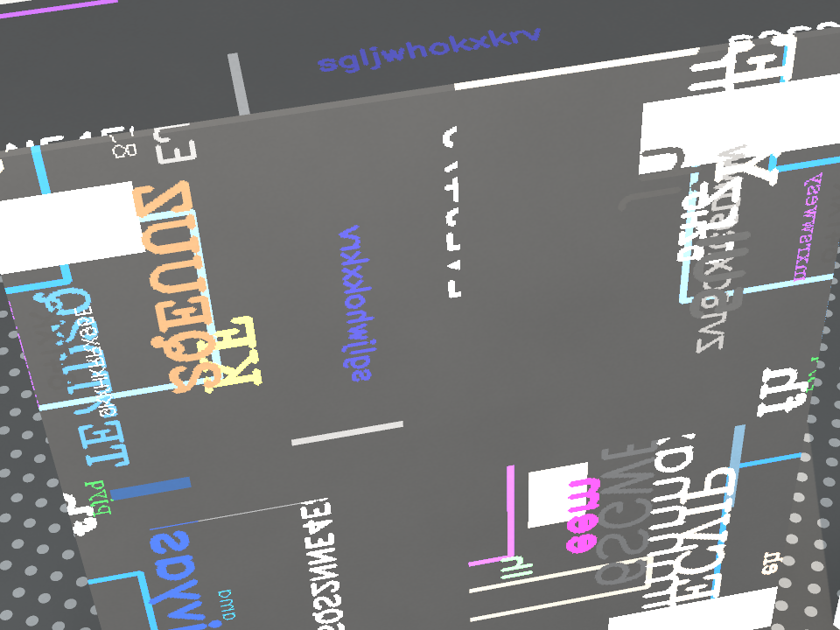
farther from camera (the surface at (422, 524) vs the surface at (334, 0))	the surface at (422, 524)
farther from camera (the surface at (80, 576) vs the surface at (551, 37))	the surface at (80, 576)
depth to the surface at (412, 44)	12.0 inches
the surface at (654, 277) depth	13.2 inches
